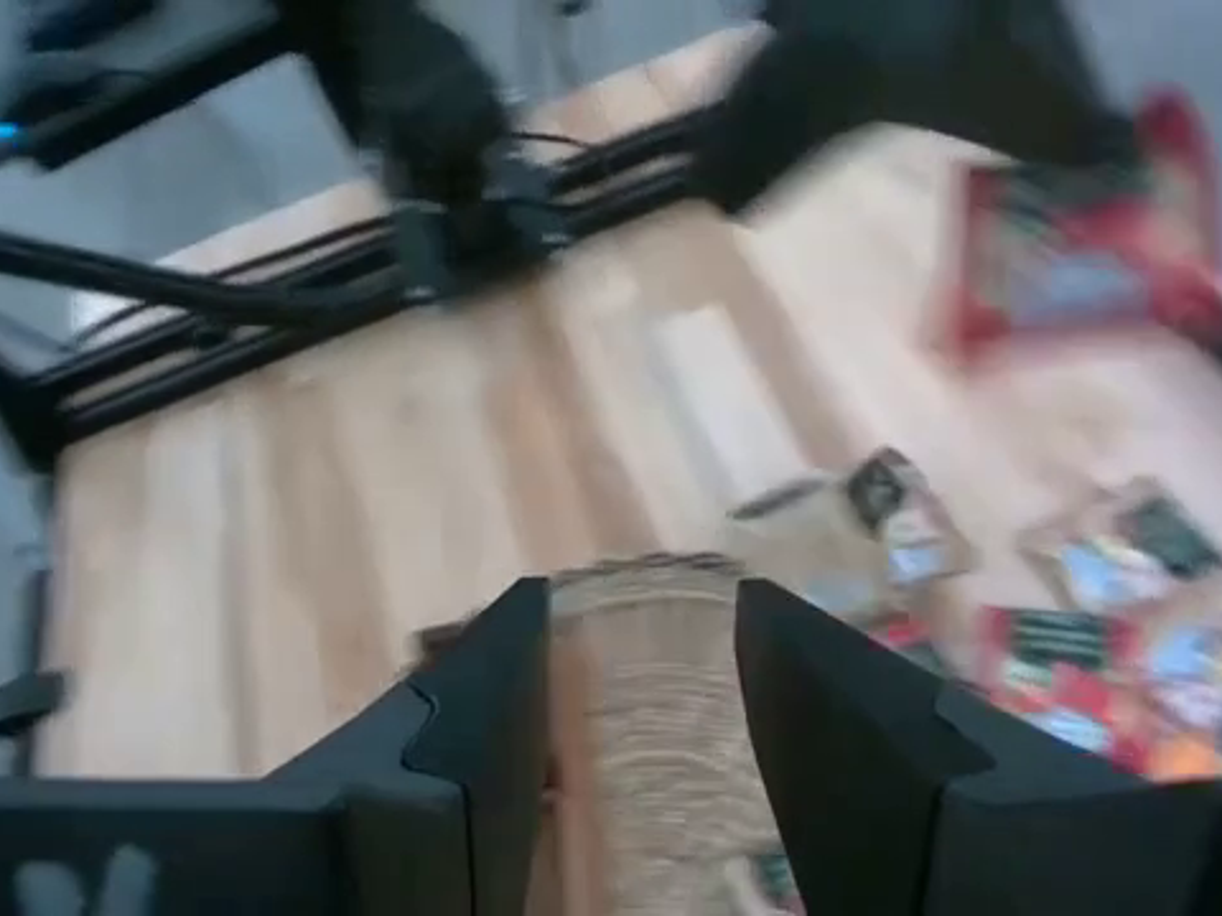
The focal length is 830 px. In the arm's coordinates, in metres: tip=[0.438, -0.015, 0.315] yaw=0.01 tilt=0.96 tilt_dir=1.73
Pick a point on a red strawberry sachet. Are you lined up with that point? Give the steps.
Red strawberry sachet: pixel (1090, 240)
Going straight down, the gripper lands at: (739, 888)
Offset right in the image ≈ 0.112 m
Offset up in the image ≈ 0.121 m
Image right, in the arm's axes = (cos(yaw), sin(yaw)) = (cos(0.01), sin(0.01)) = (1.000, 0.010)
Image up, in the arm's axes = (-sin(yaw), cos(yaw)) = (-0.010, 1.000)
Move = offset right * image right + offset up * image up = 0.112 * (1.000, 0.010) + 0.121 * (-0.010, 1.000) = (0.111, 0.122) m
Goal = tip + move = (0.438, -0.015) + (0.111, 0.122) = (0.549, 0.107) m
Distance to move = sqrt(0.111^2 + 0.122^2) = 0.165 m
Lined up (within 0.02 m)? 0.165 >= 0.02, so no
